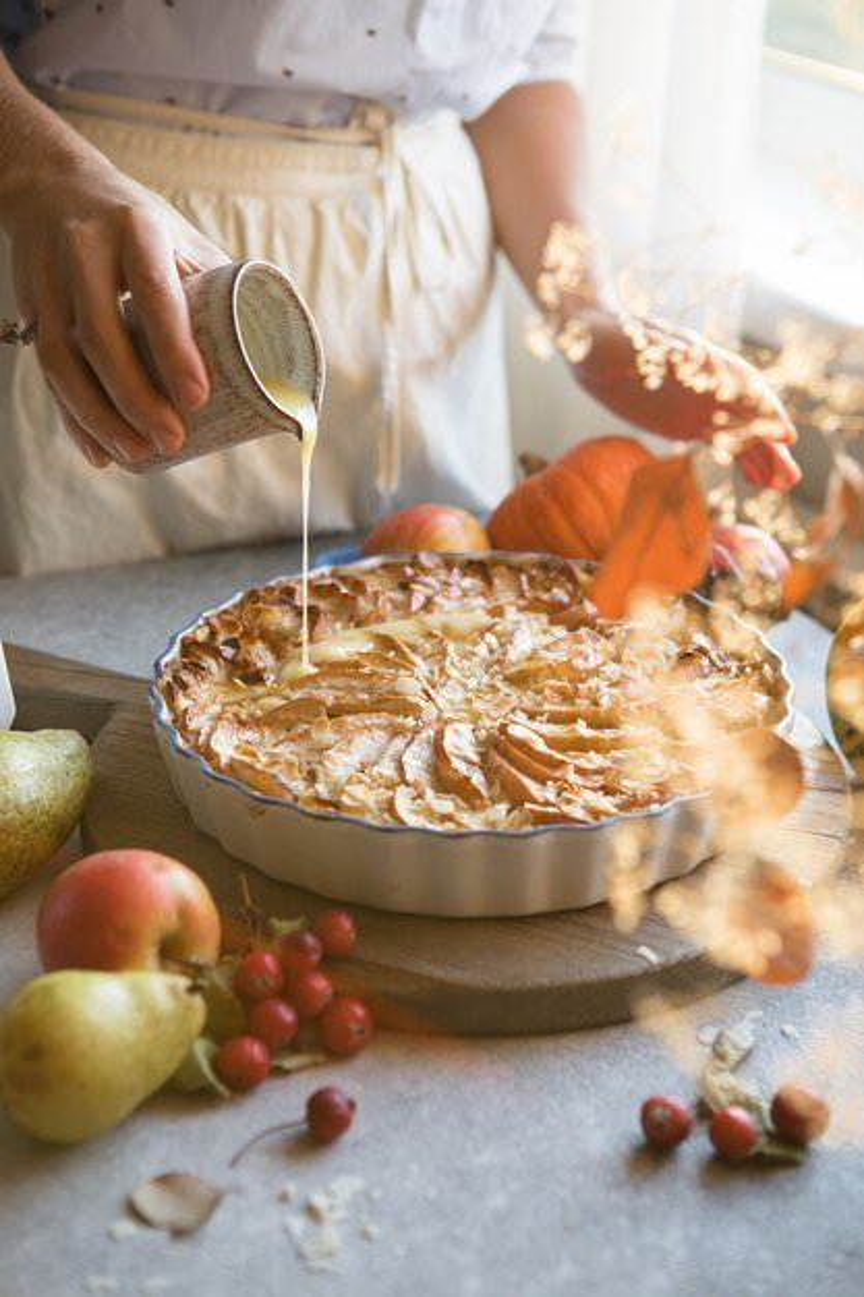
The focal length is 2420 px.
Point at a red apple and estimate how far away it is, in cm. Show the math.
Position in the image: (127, 914)
Edges: (38, 916), (218, 912)
Apparent span = sqrt((218 - 38)**2 + (916 - 912)**2) = 180 px
Real span ~ 7.1 cm
Depth = focal length * real span / apparent span = 2420 * 7.1 / 180 = 95.5 cm
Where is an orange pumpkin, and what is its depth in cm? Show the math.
Position in the image: (570, 500)
Edges: (494, 548), (645, 448)
Apparent span = sqrt((645 - 494)**2 + (548 - 448)**2) = 181 px
Real span ~ 9.9 cm
Depth = focal length * real span / apparent span = 2420 * 9.9 / 181 = 132.4 cm
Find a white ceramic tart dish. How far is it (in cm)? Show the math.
Position in the image: (456, 734)
Edges: (158, 734), (780, 722)
Apparent span = sqrt((780 - 158)**2 + (734 - 722)**2) = 622 px
Real span ~ 28.3 cm
Depth = focal length * real span / apparent span = 2420 * 28.3 / 622 = 110.1 cm
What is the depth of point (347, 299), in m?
1.397
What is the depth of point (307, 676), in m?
1.147
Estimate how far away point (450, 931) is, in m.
1.028
